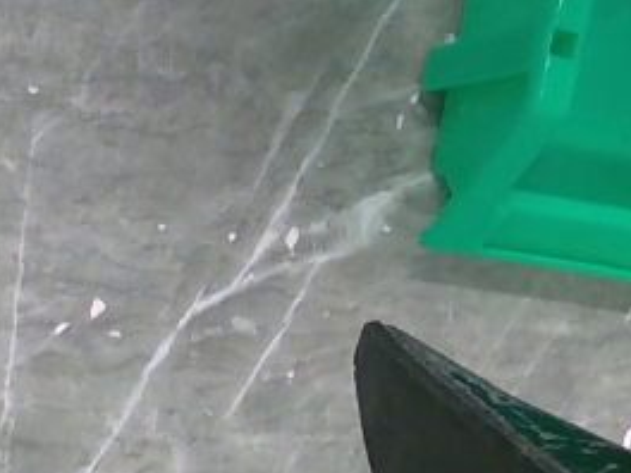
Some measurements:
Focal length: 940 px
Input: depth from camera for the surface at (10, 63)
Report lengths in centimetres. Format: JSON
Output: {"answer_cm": 28}
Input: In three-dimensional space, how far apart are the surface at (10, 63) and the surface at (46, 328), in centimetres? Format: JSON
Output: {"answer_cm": 8}
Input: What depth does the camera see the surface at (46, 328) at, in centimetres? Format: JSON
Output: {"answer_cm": 29}
